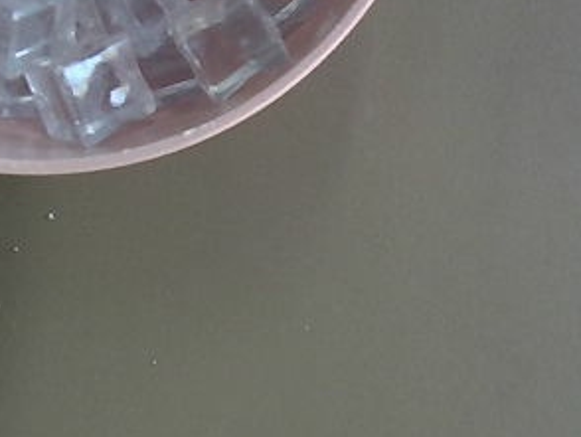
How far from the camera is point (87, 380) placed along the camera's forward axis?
319mm

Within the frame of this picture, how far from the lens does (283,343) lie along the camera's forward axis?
323 millimetres

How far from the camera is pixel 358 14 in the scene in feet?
0.716

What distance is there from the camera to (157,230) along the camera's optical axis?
31.6 centimetres

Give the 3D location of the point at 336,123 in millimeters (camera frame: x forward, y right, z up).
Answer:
(317, 16, 33)

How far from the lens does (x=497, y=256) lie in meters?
0.327

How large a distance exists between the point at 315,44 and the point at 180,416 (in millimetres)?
158

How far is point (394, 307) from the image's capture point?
32.6 centimetres

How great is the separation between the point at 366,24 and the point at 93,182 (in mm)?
108

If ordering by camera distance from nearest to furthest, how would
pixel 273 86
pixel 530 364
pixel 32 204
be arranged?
pixel 273 86 < pixel 32 204 < pixel 530 364

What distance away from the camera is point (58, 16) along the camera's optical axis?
0.228 meters

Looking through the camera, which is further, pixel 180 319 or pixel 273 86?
pixel 180 319

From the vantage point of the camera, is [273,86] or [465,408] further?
[465,408]

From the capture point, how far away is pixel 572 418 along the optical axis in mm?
335

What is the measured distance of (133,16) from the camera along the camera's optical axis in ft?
0.773

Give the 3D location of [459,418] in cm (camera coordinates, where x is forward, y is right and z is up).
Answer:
(33.1, 6.1, -7.3)

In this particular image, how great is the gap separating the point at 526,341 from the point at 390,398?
0.176ft

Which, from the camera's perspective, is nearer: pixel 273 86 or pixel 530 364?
pixel 273 86

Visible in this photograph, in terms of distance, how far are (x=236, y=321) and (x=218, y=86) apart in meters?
0.108

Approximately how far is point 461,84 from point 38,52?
0.152 m

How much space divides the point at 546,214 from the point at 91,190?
0.160 metres

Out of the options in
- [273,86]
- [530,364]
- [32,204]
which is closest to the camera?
[273,86]

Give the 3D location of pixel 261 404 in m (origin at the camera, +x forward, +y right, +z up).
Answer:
(0.325, -0.010, -0.066)
